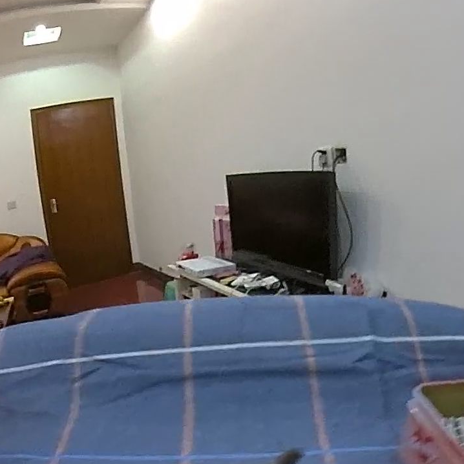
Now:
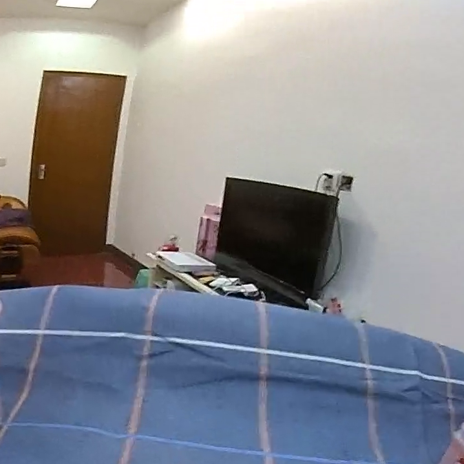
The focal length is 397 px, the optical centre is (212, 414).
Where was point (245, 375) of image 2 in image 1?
[171, 378]
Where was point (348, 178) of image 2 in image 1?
[341, 150]
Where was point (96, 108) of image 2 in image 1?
[92, 134]
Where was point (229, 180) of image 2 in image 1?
[229, 178]
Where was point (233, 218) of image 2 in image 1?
[241, 214]
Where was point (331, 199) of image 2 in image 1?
[328, 175]
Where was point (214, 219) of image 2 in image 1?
[225, 219]
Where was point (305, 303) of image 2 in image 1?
[324, 285]
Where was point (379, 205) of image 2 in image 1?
[379, 170]
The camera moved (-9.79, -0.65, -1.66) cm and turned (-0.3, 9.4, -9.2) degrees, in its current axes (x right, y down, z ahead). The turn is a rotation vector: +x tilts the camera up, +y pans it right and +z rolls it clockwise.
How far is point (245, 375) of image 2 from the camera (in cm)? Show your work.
In image 1: (171, 378)
Lens distortion: small
Corrected for the turn = (171, 378) rotated by (0.3, -9.4, 9.2) degrees = (110, 363)
Disparity in x = 110 - 245 = -135 px
Pixels from centre = 110 - 212 = -102 px
Depth = (focal length × move right - pixels from centre × move ahead) / disparity = (397 × (-9.79) - (-102) × (-1.66)) / (-135) = (-3886.63 - 169.32) / (-135) = -4055.95 / (-135) = 30.0 cm
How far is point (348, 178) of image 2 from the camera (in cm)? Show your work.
In image 1: (341, 150)
Lens distortion: too large to triangulate
Depth ≈ 139.1 cm
